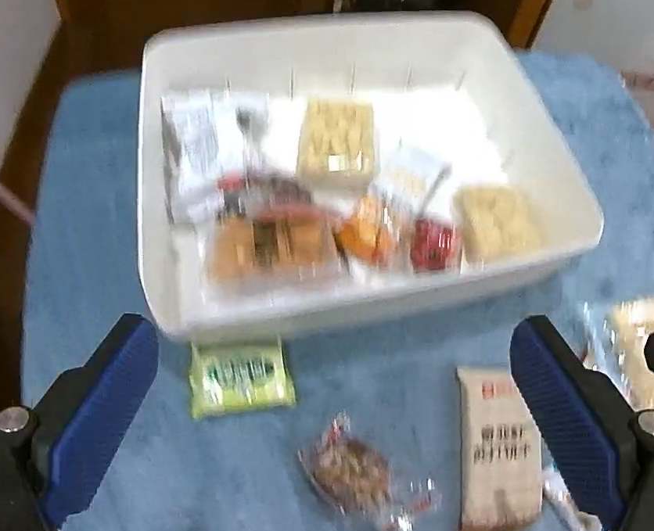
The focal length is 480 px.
Tell me if the point at (551, 216) is farther away than the point at (268, 308). Return a boolean.
True
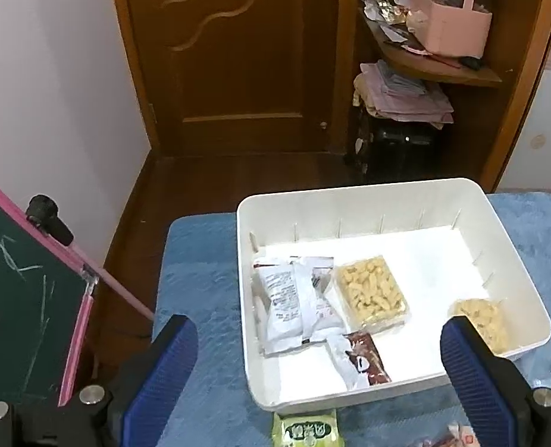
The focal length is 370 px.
Tell me if the point at (410, 423) is farther away than the point at (391, 268). Return a boolean.
False
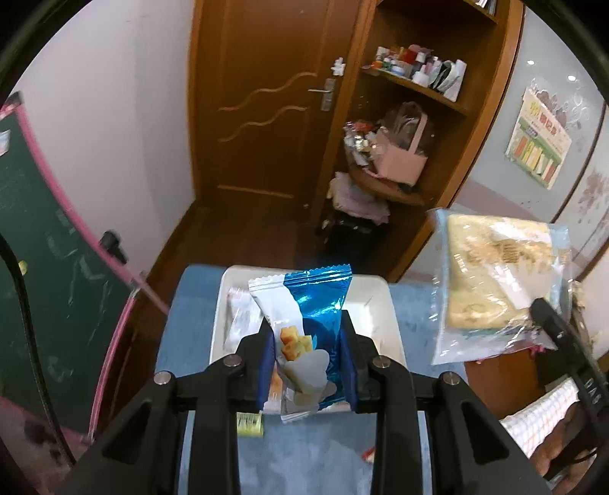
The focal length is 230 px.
Tell me if the point at (343, 113) is farther away than the point at (382, 348). Return a boolean.
True
